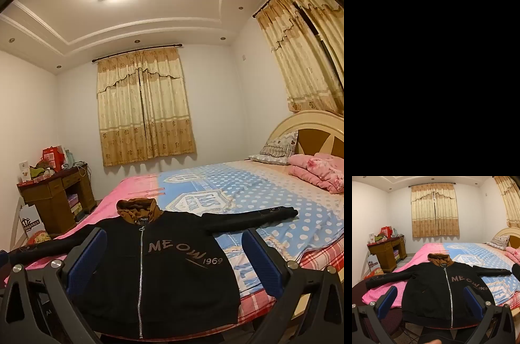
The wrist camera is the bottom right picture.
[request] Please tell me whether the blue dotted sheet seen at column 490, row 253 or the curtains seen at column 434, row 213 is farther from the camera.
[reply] The curtains
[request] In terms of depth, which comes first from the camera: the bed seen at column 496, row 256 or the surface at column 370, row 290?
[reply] The surface at column 370, row 290
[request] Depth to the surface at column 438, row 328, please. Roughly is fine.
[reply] About 233 mm
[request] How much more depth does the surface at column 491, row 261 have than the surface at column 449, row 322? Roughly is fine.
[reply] About 467 mm
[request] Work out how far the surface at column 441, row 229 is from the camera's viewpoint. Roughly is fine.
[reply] About 2186 mm
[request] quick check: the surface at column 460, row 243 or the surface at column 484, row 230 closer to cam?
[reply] The surface at column 460, row 243
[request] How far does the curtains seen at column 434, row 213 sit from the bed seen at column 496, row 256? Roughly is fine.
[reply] About 1954 mm
